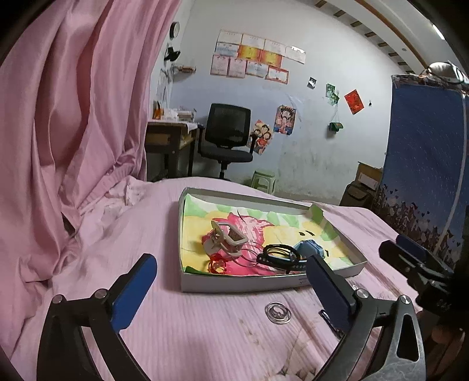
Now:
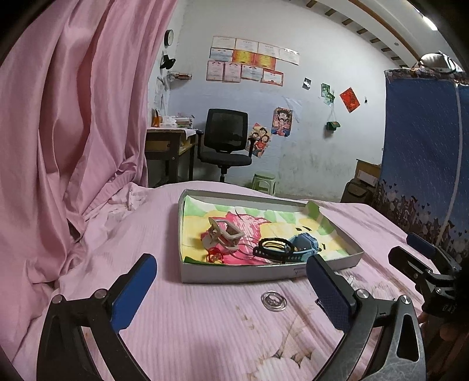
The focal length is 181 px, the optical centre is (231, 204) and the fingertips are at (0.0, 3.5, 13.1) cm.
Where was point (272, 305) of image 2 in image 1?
[276, 317]
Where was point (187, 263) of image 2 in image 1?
[188, 273]
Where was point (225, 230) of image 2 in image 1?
[228, 234]
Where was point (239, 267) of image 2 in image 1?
[244, 278]
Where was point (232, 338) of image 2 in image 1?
[237, 353]
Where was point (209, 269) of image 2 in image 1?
[212, 279]
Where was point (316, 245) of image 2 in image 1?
[321, 254]
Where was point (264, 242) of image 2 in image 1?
[269, 249]
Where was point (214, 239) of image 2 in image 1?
[216, 244]
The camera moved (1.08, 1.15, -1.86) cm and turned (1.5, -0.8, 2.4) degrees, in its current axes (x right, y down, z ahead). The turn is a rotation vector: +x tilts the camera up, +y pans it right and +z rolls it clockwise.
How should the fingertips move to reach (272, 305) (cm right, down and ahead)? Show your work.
Same point in image 1: (276, 317)
Lens distortion: too large to triangulate
Depth ≈ 18.7 cm
Right of the camera ≈ 4.8 cm
Down from the camera ≈ 12.0 cm
From the fingertips = (right, down, depth) - fingertips = (4.8, 12.0, 18.7) - (0.0, 3.5, 13.1) = (4.8, 8.5, 5.6) cm
Between the fingers? no
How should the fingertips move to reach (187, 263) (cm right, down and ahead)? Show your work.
Same point in image 1: (188, 273)
Lens distortion: too large to triangulate
Depth ≈ 19.0 cm
Right of the camera ≈ -5.0 cm
Down from the camera ≈ 6.6 cm
From the fingertips = (right, down, depth) - fingertips = (-5.0, 6.6, 19.0) - (0.0, 3.5, 13.1) = (-5.0, 3.1, 5.9) cm
Between the fingers? no
